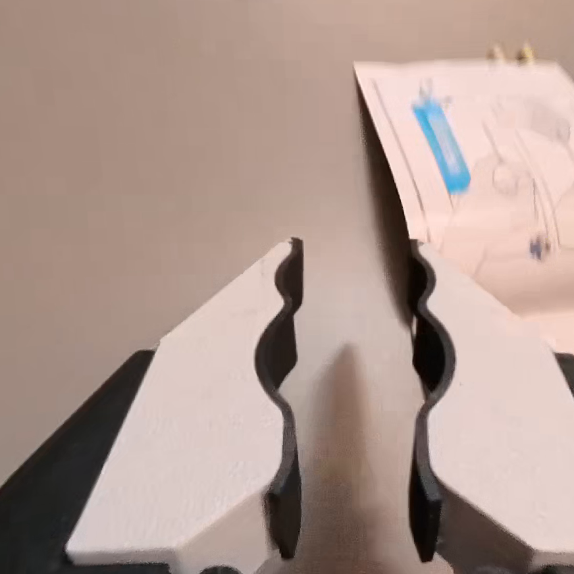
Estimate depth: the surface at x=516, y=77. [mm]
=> 239 mm
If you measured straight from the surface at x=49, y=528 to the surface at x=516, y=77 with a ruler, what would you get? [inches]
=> 10.0 in
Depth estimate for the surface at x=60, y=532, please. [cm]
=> 6.8 cm
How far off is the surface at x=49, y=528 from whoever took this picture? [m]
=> 0.069 m
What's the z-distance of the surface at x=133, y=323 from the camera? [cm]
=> 18.5 cm
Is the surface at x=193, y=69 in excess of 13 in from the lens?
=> no
